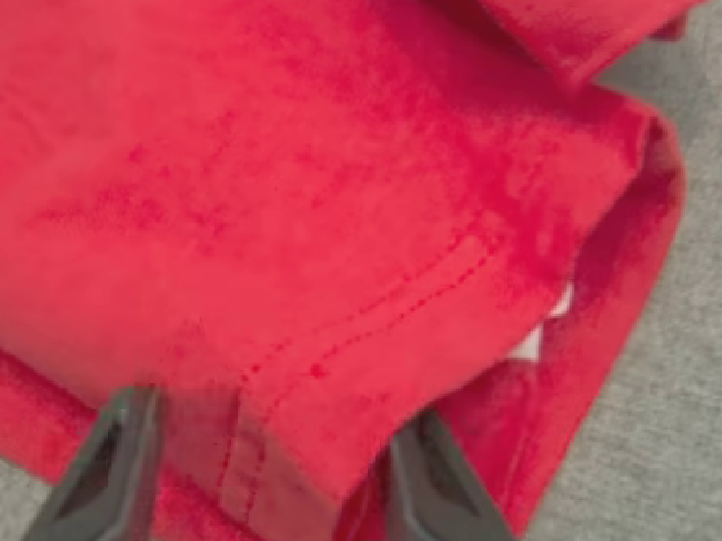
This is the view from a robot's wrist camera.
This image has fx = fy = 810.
Input: Work out how far the red shorts at (175,83) is from the camera's viewpoint. Round it.
Output: 14 cm
Input: What distance is point (538,51) from the camera at? Round it.
Output: 13 cm
Input: camera to point (550,26) distance pls
Round it.
Output: 13 cm
Input: What depth would a depth sensor at the camera report for point (184,157)? Round it.
Output: 13 cm
Input: is point (28,5) nearer to camera compared to point (224,442)
Return a boolean.
Output: False
Input: Quick one: depth of point (558,512)? Round it.
Output: 12 cm
